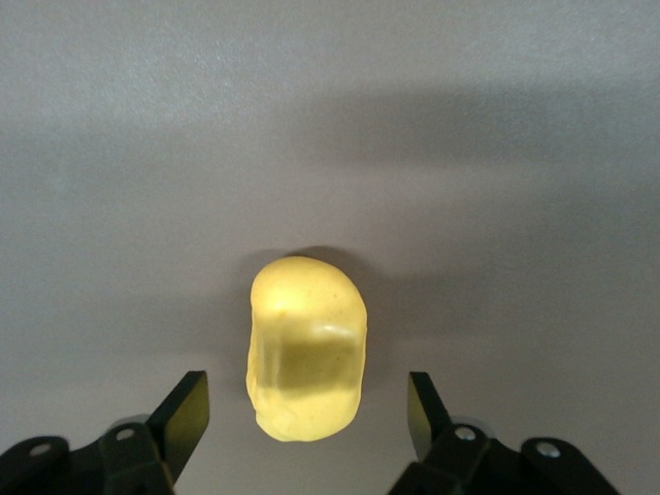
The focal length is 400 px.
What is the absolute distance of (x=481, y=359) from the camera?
8.24 inches

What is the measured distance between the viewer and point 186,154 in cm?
17.8

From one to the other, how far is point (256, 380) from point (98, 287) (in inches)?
3.75

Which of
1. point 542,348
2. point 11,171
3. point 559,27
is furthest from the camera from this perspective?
point 542,348

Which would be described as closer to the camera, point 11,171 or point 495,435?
point 11,171

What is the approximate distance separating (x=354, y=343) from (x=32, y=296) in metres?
0.167

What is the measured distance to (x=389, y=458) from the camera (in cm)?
23.3

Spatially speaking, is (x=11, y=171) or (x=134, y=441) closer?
(x=134, y=441)

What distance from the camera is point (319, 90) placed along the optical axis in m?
0.168

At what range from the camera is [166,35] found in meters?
0.162

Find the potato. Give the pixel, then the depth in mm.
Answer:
(306, 351), 170 mm

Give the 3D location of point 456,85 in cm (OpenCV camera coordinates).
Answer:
(5.1, -7.0, 16.6)

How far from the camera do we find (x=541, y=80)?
0.538ft

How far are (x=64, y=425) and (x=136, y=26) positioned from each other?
8.60 inches

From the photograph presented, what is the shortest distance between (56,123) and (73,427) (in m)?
0.171

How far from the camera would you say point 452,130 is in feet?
0.564

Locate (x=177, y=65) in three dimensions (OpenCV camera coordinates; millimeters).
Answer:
(-65, -78, 166)

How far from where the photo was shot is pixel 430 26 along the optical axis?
15.9 cm
